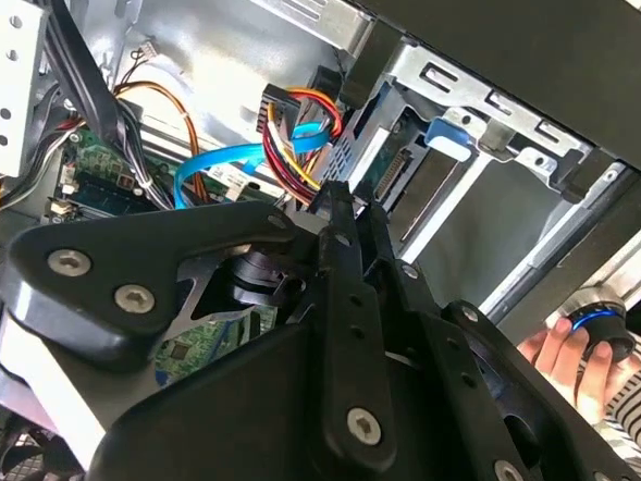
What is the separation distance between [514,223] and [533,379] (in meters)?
0.14

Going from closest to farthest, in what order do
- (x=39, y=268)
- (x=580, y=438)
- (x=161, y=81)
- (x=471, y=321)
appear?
(x=39, y=268) < (x=580, y=438) < (x=471, y=321) < (x=161, y=81)

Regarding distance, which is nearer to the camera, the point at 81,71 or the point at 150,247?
the point at 150,247

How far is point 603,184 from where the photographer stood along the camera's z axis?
0.16 meters

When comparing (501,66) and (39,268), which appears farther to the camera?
(501,66)

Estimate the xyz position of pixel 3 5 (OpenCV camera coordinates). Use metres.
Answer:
(-0.091, -0.068, 0.123)

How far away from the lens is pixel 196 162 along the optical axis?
0.650ft

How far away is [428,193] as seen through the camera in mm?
176

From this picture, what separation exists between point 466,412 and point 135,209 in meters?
0.28

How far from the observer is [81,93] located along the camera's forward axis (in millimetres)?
172

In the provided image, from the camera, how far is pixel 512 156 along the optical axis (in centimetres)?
16.4

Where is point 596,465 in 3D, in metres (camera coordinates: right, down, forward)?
(0.053, 0.043, 0.081)

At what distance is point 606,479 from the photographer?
0.08 metres

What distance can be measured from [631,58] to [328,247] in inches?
4.31

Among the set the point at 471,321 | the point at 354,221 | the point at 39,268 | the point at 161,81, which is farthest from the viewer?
the point at 161,81

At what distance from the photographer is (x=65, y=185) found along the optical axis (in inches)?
11.34

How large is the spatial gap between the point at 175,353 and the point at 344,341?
0.38 metres

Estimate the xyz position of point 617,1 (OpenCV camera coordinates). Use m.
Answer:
(0.084, -0.067, 0.121)

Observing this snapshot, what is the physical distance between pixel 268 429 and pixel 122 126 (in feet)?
0.65

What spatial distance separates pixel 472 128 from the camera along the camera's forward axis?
0.506ft

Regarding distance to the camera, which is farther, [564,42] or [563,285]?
[563,285]

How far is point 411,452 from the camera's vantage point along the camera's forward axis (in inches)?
2.79

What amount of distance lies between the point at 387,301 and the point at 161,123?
244 mm
